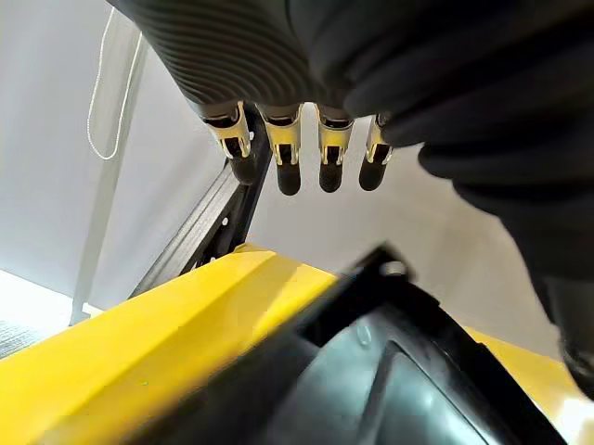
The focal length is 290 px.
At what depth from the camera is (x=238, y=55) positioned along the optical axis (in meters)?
0.07

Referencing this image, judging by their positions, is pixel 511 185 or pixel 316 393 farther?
pixel 316 393

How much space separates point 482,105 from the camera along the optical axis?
63 mm

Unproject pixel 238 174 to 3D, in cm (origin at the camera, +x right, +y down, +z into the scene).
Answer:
(-3.7, -3.7, 16.6)

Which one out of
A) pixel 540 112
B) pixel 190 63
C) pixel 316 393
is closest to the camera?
pixel 540 112

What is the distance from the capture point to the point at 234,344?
0.15m

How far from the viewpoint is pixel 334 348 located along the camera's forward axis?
0.433 ft

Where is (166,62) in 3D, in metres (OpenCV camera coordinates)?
(-0.040, -0.051, 0.084)

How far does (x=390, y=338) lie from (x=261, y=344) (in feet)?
0.21

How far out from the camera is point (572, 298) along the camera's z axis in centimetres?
8.5

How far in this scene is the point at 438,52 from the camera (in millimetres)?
54

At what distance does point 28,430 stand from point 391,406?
128 mm

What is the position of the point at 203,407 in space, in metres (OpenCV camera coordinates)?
(-0.036, 0.061, 0.105)

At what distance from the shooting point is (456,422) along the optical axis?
119mm

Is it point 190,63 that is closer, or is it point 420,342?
point 190,63

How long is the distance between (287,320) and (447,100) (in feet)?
0.39

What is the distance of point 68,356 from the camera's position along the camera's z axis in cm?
12.4

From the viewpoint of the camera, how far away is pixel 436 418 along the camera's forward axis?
0.386ft

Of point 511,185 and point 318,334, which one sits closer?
point 511,185

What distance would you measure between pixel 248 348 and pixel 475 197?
114 mm

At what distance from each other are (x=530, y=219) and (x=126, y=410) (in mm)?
145

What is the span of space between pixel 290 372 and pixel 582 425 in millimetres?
193

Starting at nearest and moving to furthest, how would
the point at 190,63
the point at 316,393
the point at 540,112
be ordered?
1. the point at 540,112
2. the point at 190,63
3. the point at 316,393
